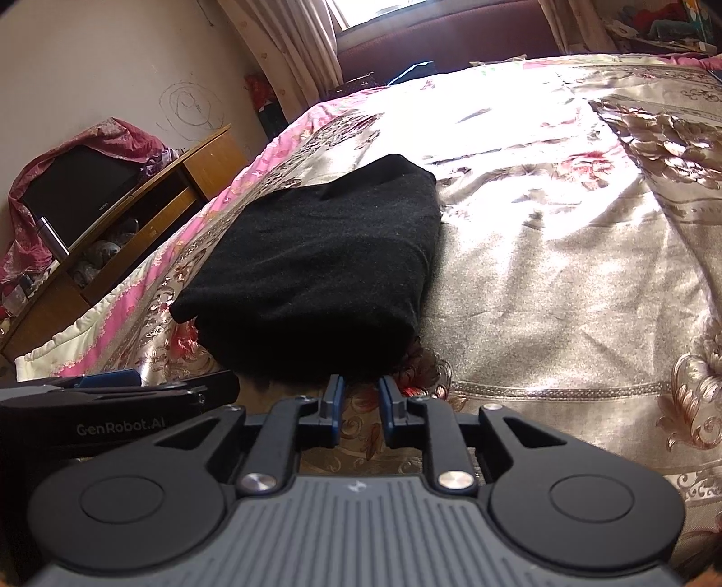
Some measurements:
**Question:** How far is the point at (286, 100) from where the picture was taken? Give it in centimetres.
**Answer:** Somewhere near 197.3 centimetres.

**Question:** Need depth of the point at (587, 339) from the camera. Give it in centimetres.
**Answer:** It's roughly 15.8 centimetres from the lens.

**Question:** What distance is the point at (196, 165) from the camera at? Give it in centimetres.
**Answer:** The depth is 120.3 centimetres.

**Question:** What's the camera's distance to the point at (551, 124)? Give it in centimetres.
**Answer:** That's 35.4 centimetres.

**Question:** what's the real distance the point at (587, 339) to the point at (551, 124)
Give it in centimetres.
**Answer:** roughly 35.7 centimetres

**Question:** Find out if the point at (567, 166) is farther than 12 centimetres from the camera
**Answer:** Yep.

